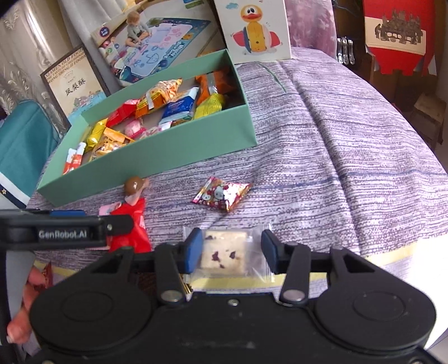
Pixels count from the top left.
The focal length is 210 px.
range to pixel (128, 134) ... 31.8cm
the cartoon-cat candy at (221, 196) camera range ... 19.6cm
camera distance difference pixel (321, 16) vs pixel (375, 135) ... 16.9cm
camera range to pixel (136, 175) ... 25.6cm
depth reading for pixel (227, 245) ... 13.5cm
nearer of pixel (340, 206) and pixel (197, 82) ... pixel (340, 206)
